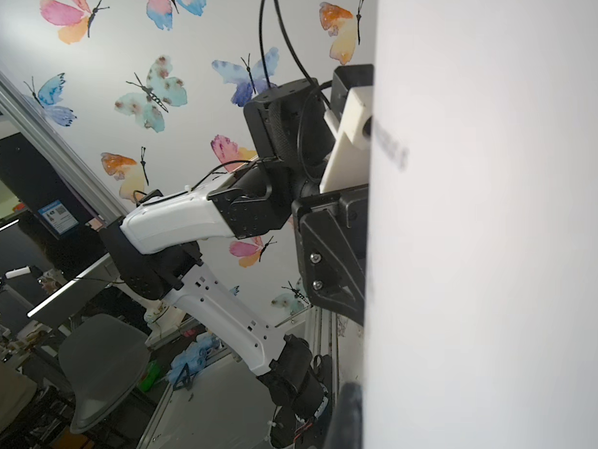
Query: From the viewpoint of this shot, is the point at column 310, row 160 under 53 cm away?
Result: Yes.
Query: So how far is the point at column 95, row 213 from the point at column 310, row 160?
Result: Close to 69.8 cm.
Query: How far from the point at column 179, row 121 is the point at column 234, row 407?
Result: The distance is about 61.0 cm.
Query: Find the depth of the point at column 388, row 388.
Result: About 7.3 cm.
